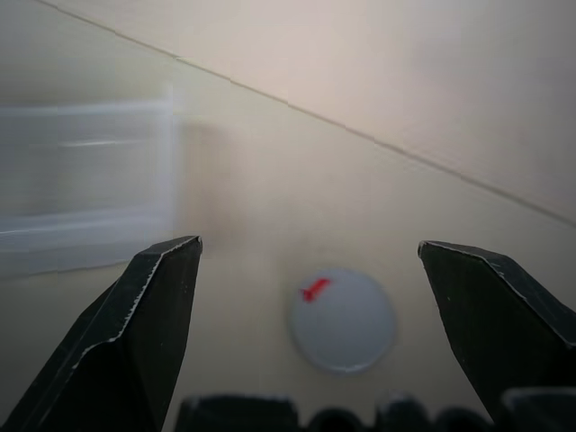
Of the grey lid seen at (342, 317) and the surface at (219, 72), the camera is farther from the surface at (219, 72).
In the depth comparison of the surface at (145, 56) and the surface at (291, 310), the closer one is the surface at (291, 310).
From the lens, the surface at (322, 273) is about 16.9 centimetres away.
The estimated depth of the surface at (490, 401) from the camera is 7.2 centimetres.
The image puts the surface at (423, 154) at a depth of 22.6 centimetres.
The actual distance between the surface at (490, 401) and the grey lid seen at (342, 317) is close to 8.7 centimetres.
